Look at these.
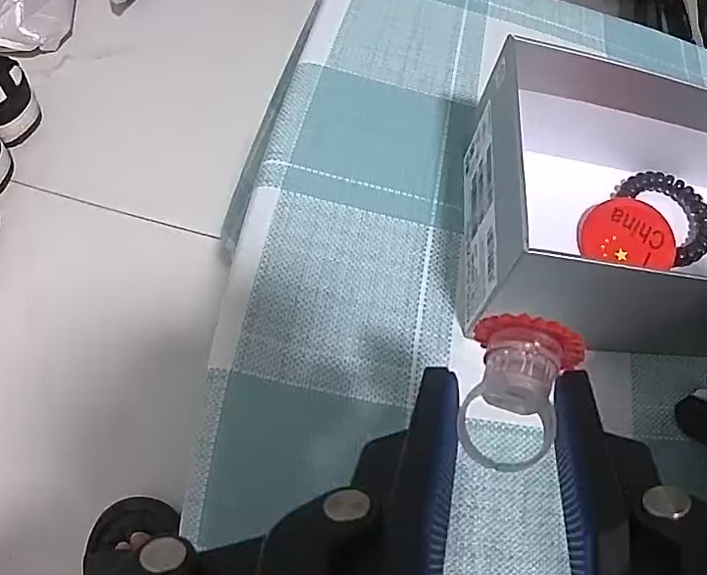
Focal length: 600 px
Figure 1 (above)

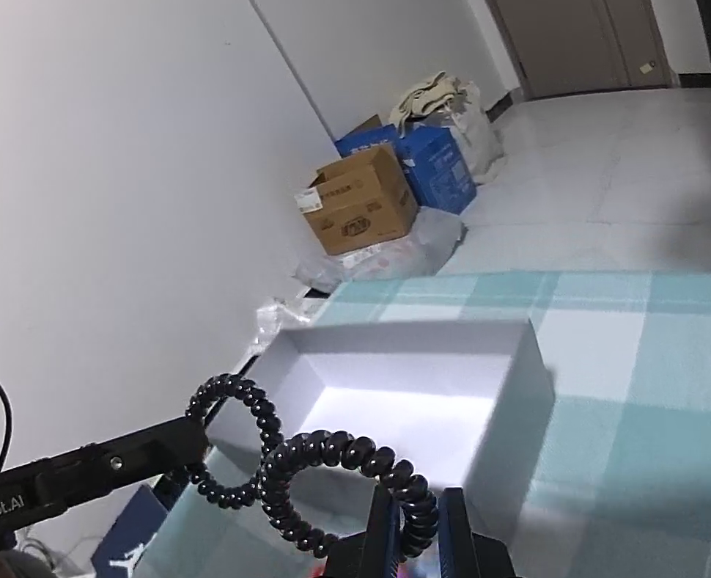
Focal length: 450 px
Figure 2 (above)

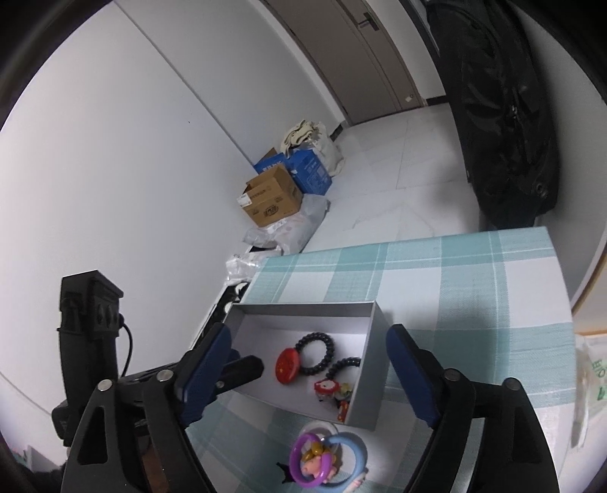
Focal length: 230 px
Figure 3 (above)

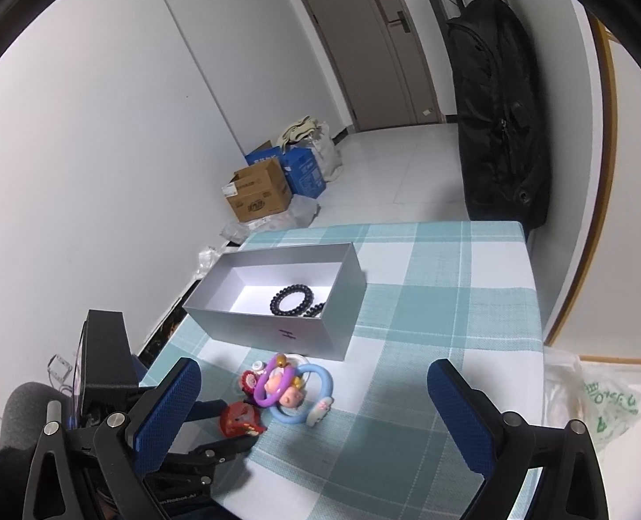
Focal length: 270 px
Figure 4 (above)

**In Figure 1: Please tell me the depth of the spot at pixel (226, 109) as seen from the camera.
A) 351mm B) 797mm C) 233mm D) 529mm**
B

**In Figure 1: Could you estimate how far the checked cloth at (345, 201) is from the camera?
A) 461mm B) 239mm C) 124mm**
B

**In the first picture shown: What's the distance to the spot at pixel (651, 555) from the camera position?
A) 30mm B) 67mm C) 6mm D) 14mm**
B

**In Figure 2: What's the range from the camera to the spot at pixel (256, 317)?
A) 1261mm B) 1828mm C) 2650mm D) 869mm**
A

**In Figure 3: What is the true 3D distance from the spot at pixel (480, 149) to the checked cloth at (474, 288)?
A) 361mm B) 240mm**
B

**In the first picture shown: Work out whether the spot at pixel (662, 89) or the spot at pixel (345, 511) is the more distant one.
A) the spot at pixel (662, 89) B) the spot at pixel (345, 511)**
A

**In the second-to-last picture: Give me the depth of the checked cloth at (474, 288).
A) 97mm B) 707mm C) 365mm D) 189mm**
D

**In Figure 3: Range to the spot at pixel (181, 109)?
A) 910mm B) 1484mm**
A

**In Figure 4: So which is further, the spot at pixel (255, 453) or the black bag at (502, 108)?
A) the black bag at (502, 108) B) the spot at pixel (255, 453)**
A

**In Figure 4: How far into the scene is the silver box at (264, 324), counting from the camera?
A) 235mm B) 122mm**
A

